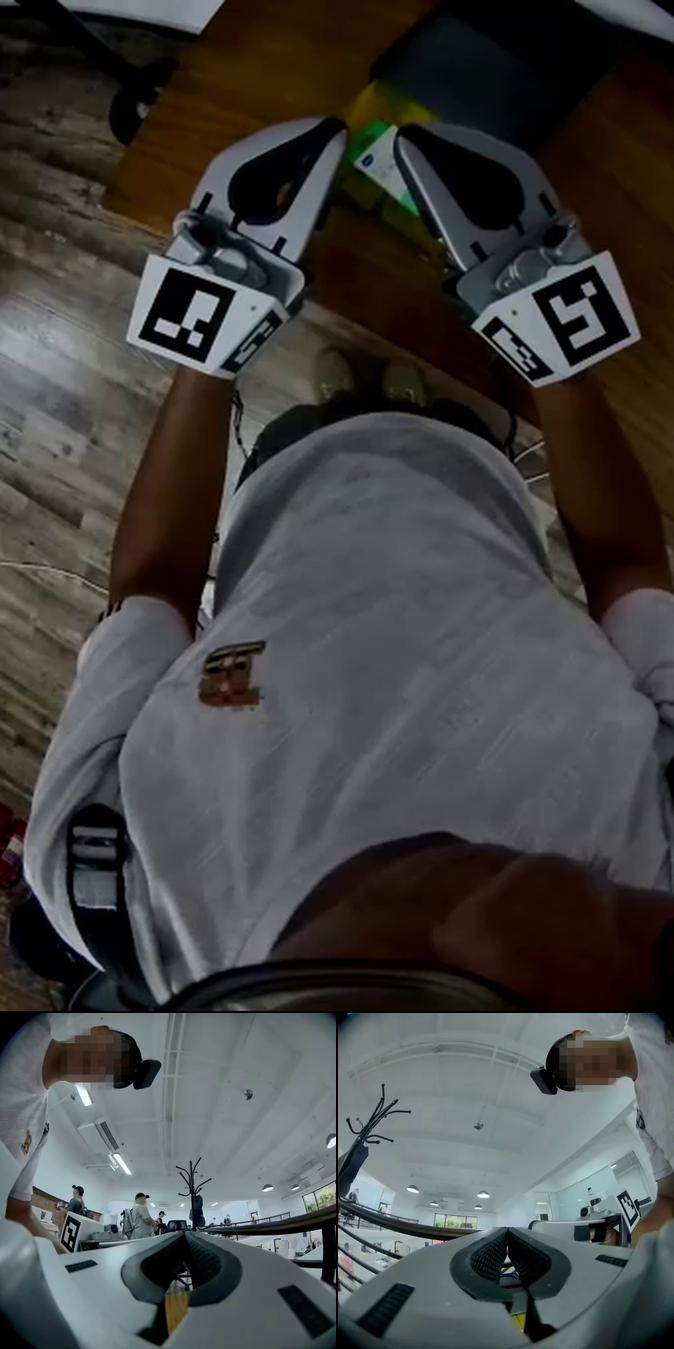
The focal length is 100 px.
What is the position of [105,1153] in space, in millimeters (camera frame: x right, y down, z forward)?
(-1930, -827, 2808)

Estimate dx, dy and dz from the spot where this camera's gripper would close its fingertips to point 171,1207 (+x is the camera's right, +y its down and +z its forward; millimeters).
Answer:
(156, 1269, 4738)

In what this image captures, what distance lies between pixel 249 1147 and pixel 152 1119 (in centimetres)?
376.7

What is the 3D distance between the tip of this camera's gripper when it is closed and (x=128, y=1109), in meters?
3.14

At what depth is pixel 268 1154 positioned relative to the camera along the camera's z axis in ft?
10.09

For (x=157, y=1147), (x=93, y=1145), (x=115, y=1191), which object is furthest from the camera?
(x=115, y=1191)

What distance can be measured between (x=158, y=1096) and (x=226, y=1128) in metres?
2.26

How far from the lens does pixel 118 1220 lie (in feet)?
14.94

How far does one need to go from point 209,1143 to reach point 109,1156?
3.38 m

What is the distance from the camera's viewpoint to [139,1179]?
5036mm

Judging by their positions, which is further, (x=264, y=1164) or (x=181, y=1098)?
(x=264, y=1164)

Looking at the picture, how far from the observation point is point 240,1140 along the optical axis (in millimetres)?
2961

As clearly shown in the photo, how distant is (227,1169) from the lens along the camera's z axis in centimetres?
449.0

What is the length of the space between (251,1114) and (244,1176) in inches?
150.39

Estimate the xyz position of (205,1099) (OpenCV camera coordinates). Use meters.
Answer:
(0.904, -2.121, 2.039)

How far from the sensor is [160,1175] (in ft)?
16.68

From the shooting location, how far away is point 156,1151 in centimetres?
371.5

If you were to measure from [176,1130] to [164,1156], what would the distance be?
3.696 ft

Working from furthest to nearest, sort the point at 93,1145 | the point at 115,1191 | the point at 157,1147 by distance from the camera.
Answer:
1. the point at 115,1191
2. the point at 157,1147
3. the point at 93,1145

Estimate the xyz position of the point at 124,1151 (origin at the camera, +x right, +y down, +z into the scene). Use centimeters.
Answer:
(-165.6, -110.9, 365.6)

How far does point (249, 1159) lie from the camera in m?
3.67

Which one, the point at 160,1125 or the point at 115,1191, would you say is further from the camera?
the point at 115,1191

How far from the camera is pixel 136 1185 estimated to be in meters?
4.96

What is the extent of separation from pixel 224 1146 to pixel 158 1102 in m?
2.80

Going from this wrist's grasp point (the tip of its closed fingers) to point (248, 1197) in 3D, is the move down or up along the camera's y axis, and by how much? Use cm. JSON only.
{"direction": "down", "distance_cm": 84.5}

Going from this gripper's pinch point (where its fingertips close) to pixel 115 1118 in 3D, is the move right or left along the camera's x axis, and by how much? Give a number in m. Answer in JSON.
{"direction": "left", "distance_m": 1.578}
